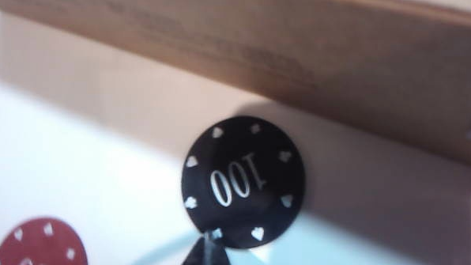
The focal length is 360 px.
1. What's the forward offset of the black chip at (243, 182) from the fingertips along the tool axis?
1.6 cm
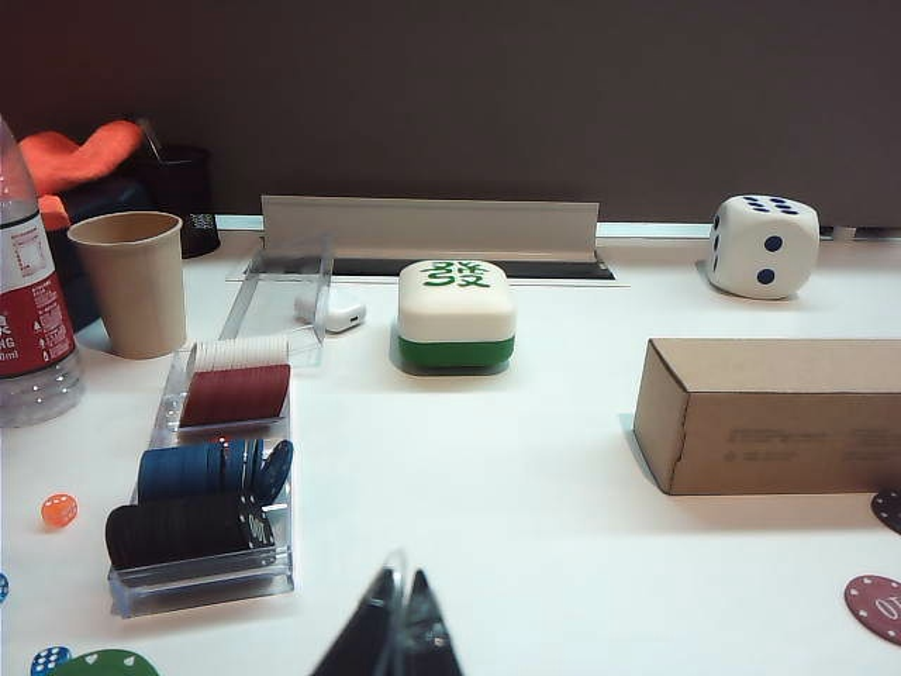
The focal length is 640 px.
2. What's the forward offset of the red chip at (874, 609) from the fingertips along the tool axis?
13.3 cm
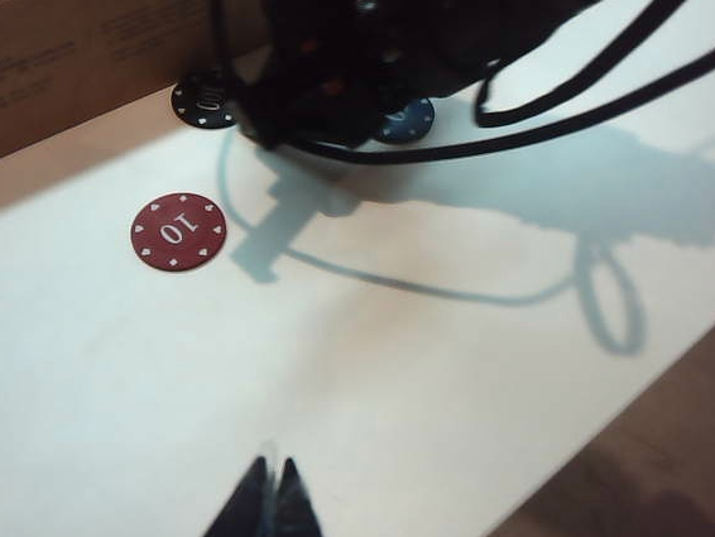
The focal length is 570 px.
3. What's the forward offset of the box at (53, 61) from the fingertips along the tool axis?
18.4 cm
